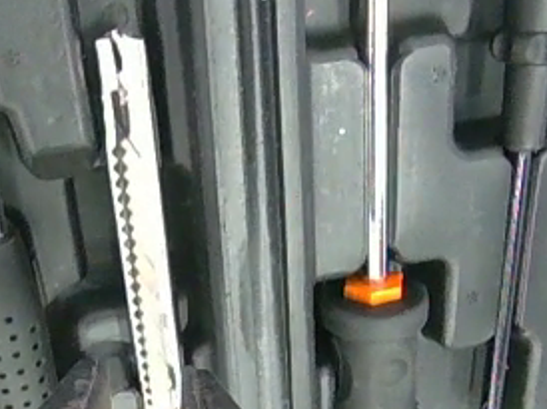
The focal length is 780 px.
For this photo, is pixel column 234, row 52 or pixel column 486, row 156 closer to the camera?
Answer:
Pixel column 234, row 52, by the look of it.
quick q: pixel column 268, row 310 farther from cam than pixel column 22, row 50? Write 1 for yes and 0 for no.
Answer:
1
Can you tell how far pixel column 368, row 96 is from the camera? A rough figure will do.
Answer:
Approximately 7 inches.
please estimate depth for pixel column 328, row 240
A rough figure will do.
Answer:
About 7 inches from the camera.
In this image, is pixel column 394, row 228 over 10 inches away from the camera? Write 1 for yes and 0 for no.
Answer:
0
